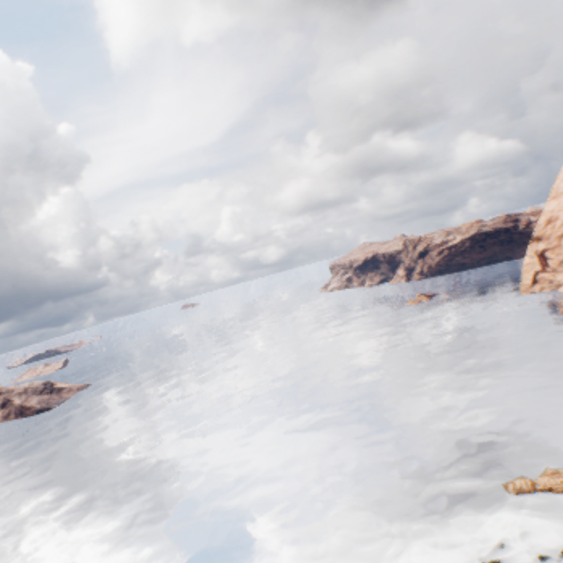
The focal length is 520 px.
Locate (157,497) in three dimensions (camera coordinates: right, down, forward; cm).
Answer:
(-1585, 2769, 6133)

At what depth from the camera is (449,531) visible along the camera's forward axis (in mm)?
43325

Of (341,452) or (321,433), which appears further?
(321,433)

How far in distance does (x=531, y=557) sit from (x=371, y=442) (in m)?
26.6

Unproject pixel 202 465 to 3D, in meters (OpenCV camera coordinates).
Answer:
(-11.20, 25.91, 68.74)

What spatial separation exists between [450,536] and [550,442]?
18469mm

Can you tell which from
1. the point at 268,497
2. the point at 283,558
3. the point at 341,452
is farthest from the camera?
the point at 341,452

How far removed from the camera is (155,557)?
1870 inches

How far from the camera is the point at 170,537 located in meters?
50.7

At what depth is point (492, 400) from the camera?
6938 centimetres

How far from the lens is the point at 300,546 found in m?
45.0

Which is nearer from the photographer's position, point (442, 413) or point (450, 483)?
point (450, 483)

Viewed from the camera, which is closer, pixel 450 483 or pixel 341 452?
pixel 450 483

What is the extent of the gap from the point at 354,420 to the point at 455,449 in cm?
1757

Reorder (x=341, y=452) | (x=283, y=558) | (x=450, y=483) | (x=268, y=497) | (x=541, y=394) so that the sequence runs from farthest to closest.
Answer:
(x=541, y=394) → (x=341, y=452) → (x=268, y=497) → (x=450, y=483) → (x=283, y=558)

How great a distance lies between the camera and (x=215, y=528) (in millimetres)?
50912

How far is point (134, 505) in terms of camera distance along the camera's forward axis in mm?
60254

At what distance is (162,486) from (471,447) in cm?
3745

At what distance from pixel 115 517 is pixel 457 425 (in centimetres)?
4263

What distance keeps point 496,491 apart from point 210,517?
2788 cm

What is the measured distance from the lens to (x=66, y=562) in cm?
4975

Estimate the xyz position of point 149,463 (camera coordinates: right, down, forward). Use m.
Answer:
(-20.26, 28.04, 73.85)

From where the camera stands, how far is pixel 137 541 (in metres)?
51.3
